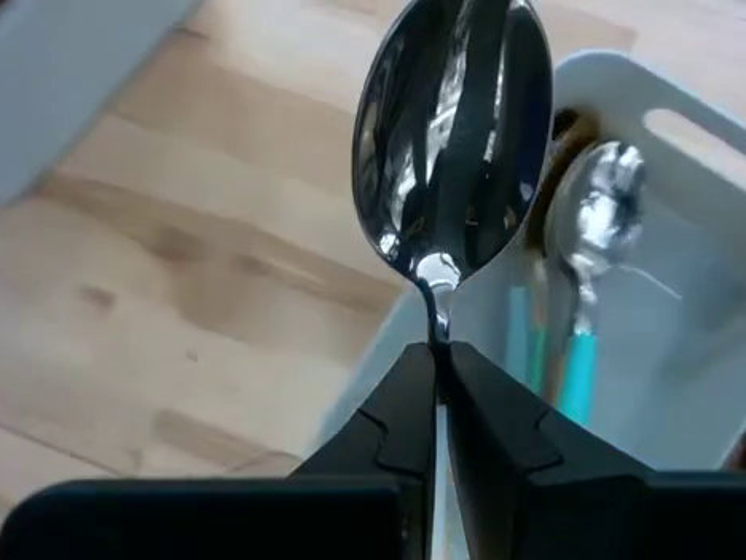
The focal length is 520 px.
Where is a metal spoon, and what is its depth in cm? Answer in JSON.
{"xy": [453, 136], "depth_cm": 10.4}
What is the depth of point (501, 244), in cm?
10.9
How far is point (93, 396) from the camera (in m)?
0.273
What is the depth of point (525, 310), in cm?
25.2
